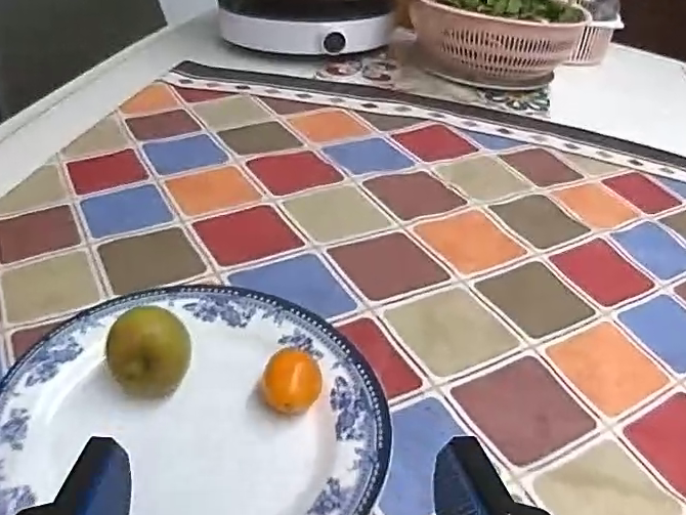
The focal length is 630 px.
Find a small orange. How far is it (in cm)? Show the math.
Position in the image: (291, 381)
Endpoints: (270, 410), (312, 354)
Size in the image = sqrt((312 - 270)^2 + (410 - 354)^2) = 70 px
True size: about 3.7 cm
Distance from the camera = focal length * true size / size in the image = 630 * 3.7 / 70 = 33.3 cm
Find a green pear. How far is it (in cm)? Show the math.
Position in the image: (147, 350)
Endpoints: (148, 306), (148, 398)
Size in the image = 398 - 306 = 92 px
True size: about 5.0 cm
Distance from the camera = focal length * true size / size in the image = 630 * 5.0 / 92 = 34.2 cm
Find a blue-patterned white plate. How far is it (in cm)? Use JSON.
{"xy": [212, 497], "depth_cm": 29.7}
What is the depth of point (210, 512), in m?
0.289
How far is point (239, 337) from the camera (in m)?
0.380
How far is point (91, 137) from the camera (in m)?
0.617
